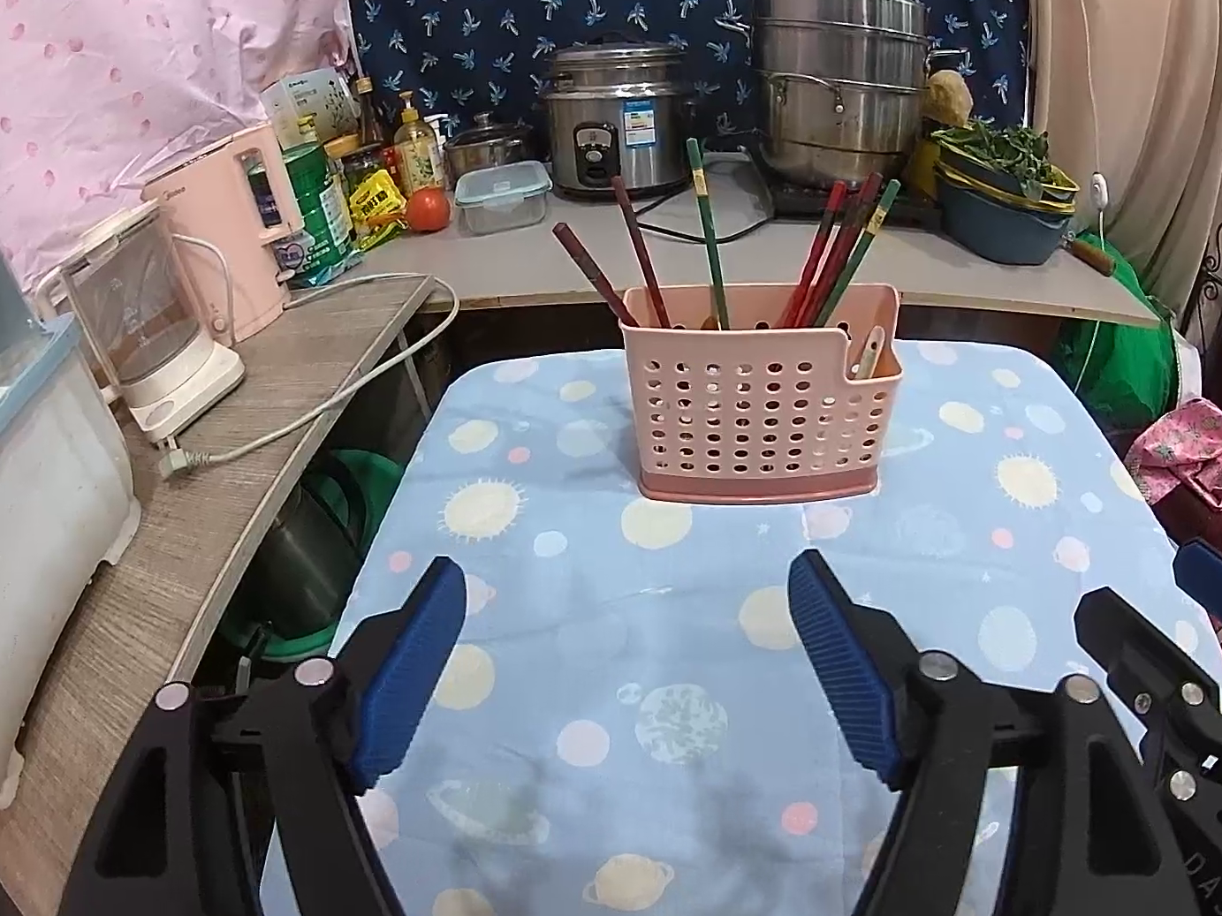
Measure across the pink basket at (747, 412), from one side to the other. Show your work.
Real span ≈ 15.7 cm
Edges: (761, 284), (761, 503)
Span in the image = 503 - 284 = 219 px
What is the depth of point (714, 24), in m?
0.845
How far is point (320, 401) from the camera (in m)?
0.430
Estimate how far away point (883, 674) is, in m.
0.071
